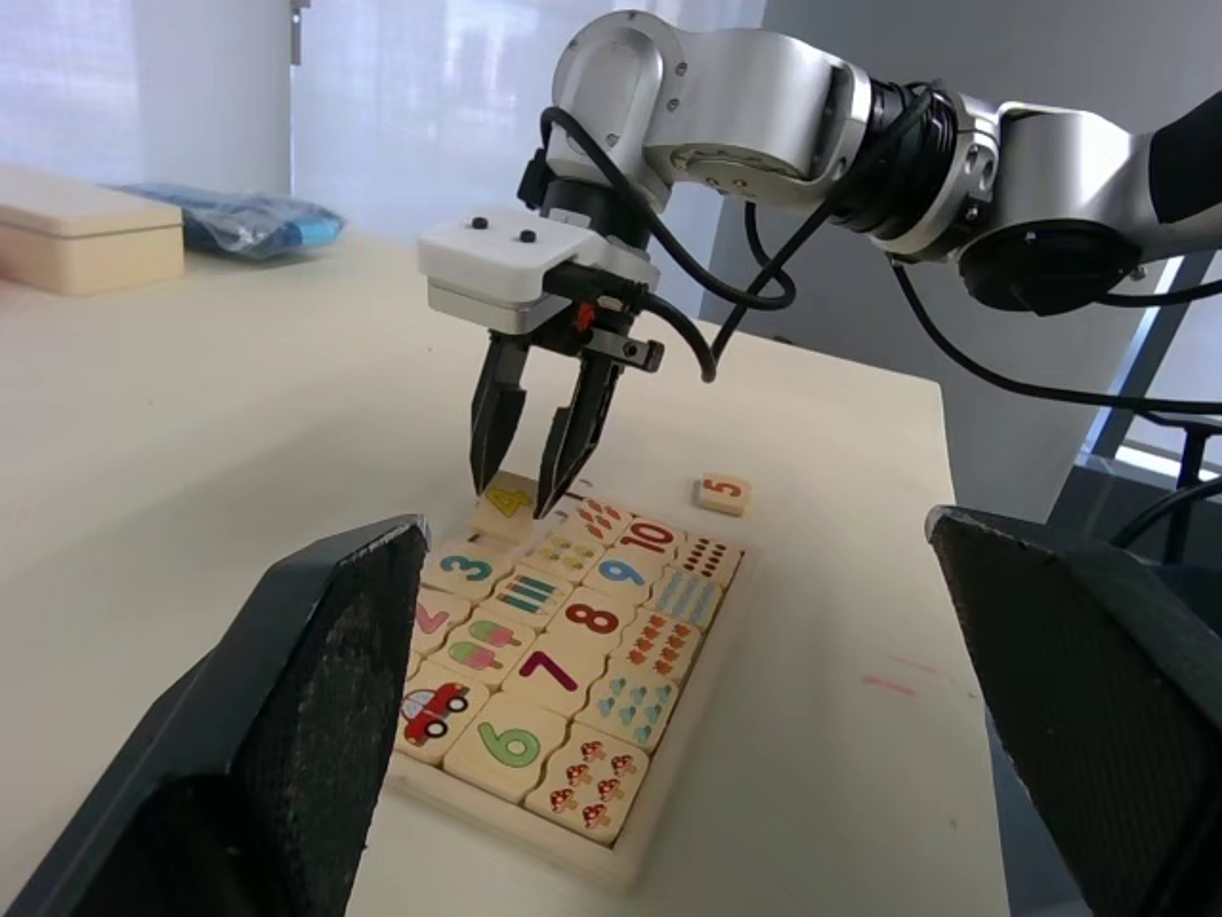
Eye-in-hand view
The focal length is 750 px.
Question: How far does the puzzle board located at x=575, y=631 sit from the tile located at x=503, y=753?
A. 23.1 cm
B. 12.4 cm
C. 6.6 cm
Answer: C

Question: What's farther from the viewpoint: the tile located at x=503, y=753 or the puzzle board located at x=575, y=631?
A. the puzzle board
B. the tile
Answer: A

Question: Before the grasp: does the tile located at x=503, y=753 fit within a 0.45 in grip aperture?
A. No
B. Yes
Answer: A

